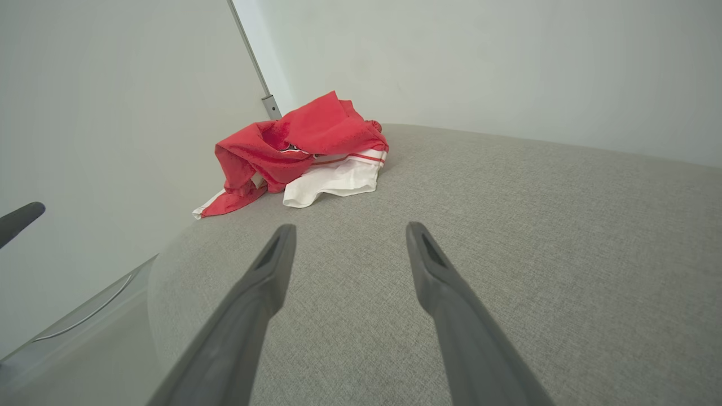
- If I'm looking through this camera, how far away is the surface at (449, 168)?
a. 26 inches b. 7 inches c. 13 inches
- c.
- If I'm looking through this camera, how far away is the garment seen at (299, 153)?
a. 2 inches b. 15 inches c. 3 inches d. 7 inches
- b.
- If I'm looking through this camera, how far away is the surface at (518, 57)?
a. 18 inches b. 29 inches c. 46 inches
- a.
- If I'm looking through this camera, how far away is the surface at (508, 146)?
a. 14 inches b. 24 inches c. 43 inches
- a.
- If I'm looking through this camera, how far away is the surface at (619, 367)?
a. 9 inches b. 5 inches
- b.
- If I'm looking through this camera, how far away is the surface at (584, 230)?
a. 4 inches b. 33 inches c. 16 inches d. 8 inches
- d.
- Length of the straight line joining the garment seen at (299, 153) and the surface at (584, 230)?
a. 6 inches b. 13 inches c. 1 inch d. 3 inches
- b.
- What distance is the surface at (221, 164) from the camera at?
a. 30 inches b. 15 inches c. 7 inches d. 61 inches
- b.
